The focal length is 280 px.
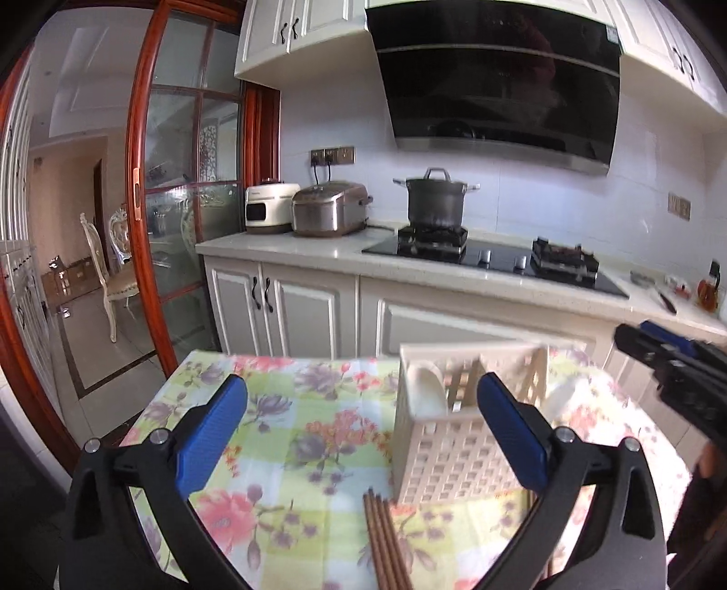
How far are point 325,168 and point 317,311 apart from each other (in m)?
0.83

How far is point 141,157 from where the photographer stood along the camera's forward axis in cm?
77.1

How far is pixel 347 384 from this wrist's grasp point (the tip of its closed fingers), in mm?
294

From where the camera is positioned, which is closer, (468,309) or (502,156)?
(468,309)

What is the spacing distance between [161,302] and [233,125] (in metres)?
1.02

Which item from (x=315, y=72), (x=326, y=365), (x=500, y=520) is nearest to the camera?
(x=500, y=520)

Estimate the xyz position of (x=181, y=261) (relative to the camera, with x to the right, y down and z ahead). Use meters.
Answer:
(-0.883, -0.185, 1.163)

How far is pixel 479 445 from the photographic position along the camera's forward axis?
175 mm

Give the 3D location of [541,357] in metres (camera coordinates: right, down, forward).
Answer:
(0.173, 0.057, 0.228)

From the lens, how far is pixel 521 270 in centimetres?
65.9

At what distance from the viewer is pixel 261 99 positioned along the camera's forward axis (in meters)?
1.24

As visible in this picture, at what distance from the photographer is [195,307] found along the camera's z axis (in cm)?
128.8

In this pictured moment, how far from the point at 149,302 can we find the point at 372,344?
0.98 metres

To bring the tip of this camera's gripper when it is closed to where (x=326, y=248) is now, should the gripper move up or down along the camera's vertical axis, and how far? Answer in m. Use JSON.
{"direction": "up", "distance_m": 0.192}

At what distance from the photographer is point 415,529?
0.19 meters

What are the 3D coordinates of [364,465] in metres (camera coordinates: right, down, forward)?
(0.003, 0.185, 0.272)

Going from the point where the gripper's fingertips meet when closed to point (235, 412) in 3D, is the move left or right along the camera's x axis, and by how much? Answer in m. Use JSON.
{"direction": "left", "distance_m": 0.051}

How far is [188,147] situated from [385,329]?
1240mm

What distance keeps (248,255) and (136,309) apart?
2479mm

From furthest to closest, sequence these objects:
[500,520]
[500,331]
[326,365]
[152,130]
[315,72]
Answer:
[315,72], [152,130], [500,331], [326,365], [500,520]

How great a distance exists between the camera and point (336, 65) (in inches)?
37.57

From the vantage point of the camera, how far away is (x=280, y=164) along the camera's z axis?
4.679 ft

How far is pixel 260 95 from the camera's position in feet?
4.01

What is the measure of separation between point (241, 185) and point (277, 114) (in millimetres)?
469

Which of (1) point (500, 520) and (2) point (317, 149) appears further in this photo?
(2) point (317, 149)

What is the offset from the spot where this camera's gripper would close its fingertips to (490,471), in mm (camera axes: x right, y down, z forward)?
(113, 117, 63)

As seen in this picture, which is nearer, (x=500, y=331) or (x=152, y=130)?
(x=500, y=331)
